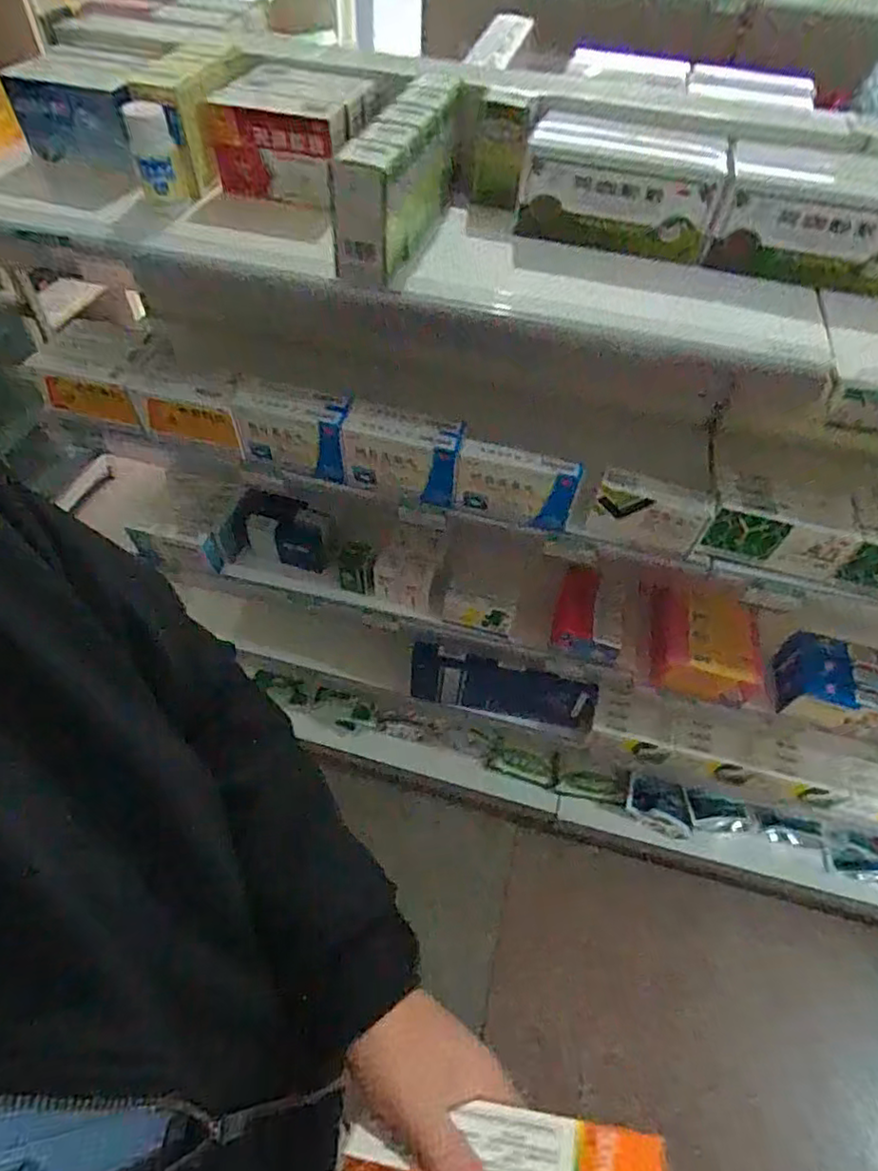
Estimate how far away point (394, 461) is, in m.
0.661
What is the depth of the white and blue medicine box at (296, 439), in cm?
71.1
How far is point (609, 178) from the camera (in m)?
0.544
